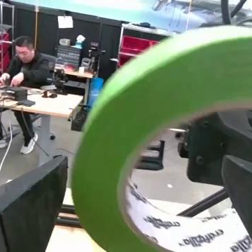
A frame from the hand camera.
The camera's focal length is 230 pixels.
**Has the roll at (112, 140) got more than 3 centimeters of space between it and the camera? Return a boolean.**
true

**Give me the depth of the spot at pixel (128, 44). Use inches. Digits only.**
181.5

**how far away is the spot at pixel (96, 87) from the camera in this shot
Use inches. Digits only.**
178.1

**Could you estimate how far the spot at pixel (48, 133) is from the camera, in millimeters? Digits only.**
2622

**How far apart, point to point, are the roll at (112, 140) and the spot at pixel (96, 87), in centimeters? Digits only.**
455.4

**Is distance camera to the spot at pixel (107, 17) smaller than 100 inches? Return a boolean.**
false

